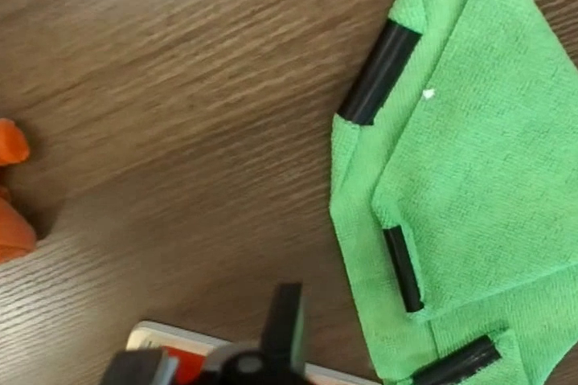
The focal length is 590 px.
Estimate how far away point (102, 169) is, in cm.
30.0
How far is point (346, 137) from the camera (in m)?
0.29
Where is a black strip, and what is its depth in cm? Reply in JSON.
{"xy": [397, 39], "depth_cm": 27.2}
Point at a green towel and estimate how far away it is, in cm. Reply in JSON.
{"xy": [490, 164], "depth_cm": 29.2}
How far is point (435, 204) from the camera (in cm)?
29.8
